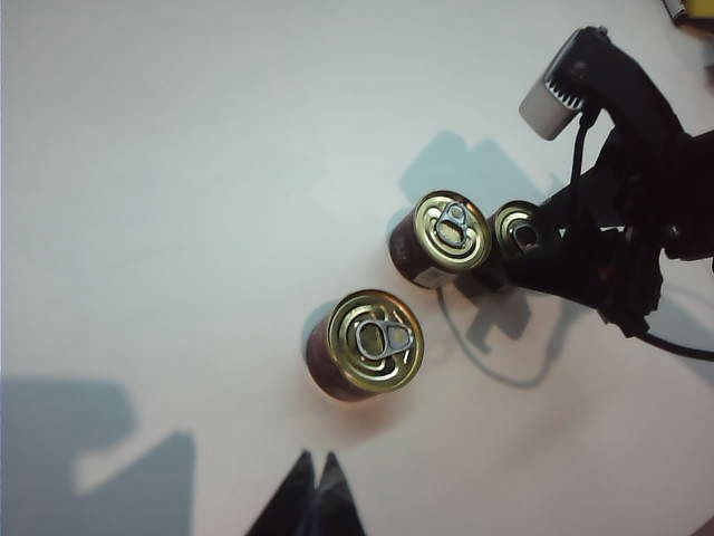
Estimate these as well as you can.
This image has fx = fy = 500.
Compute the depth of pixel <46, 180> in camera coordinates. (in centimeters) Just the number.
26
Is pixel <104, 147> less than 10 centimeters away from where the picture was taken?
no
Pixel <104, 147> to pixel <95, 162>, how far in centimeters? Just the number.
1
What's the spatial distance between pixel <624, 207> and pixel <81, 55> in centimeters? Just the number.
31
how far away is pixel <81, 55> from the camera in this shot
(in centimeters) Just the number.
29
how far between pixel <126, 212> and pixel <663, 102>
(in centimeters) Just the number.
27
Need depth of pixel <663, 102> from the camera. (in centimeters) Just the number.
24
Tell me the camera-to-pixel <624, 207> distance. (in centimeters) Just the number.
27
